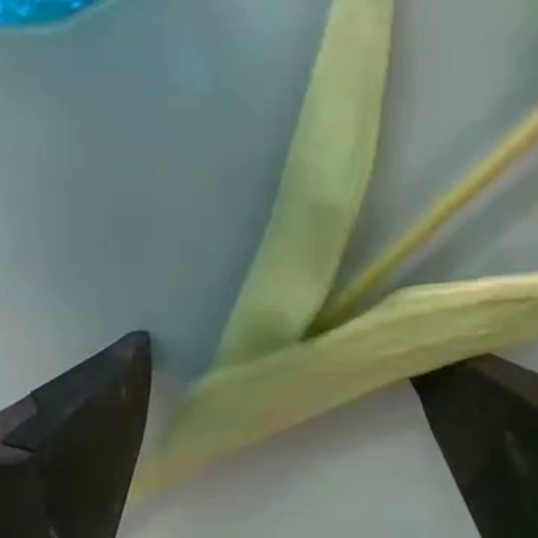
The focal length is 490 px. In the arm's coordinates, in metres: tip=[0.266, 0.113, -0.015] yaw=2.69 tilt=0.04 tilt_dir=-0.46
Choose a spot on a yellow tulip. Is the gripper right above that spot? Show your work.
Yellow tulip: at (389, 323)
Going straight down, the gripper lands at: (297, 352)
Gap right in the image ≈ 0.015 m
Gap up in the image ≈ 0.015 m
Image right, in the arm's axes = (cos(yaw), sin(yaw)) = (cos(2.69), sin(2.69)) = (-0.900, 0.436)
Image up, in the arm's axes = (-sin(yaw), cos(yaw)) = (-0.436, -0.900)
Move = gap right × image right + gap up × image up = 0.015 × (-0.900, 0.436) + 0.015 × (-0.436, -0.900) = (-0.020, -0.007) m
New position = tip + move = (0.266, 0.113) + (-0.020, -0.007) = (0.246, 0.106) m
Length of the move = √((-0.020)² + (-0.007)²) = 0.021 m
Lined up (within 0.02 m)? 0.021 ≥ 0.02, so no
